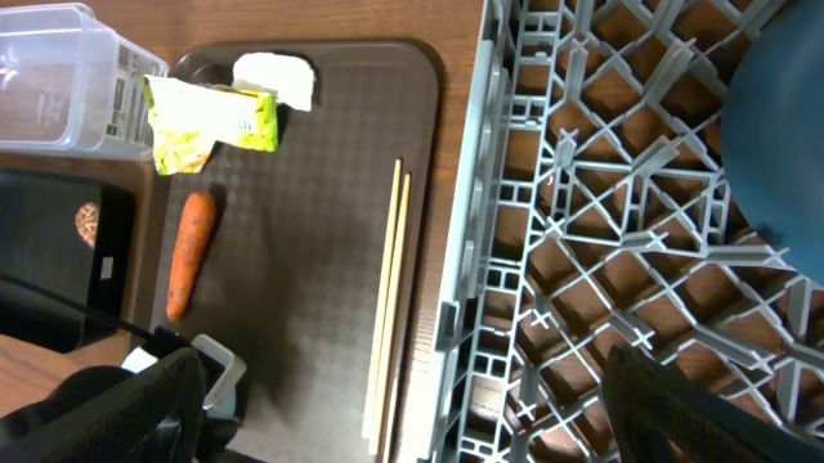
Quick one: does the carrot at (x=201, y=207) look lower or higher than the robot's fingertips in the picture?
The carrot at (x=201, y=207) is higher in the picture.
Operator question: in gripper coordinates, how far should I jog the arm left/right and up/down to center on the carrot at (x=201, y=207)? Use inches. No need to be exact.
It's 8 in left and 3 in down in the gripper's frame.
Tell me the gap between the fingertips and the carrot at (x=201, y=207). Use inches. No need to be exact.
15 in, roughly.
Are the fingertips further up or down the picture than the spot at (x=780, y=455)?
The fingertips are further up in the picture.
